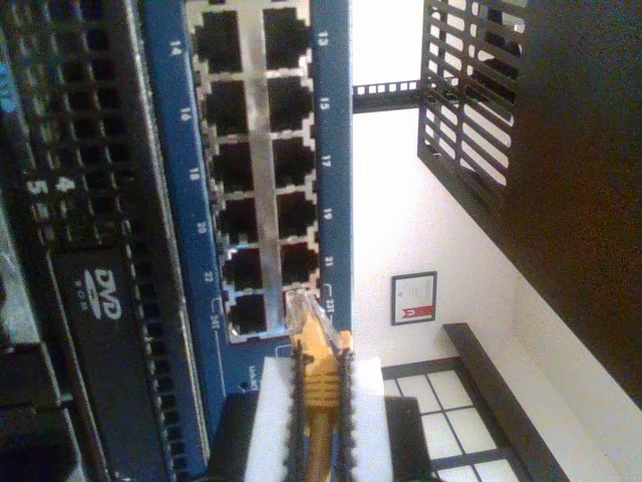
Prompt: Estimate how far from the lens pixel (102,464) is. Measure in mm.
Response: 162

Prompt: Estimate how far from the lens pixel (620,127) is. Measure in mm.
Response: 289

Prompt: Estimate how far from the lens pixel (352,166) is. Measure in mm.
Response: 149

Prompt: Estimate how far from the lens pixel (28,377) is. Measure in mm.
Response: 144

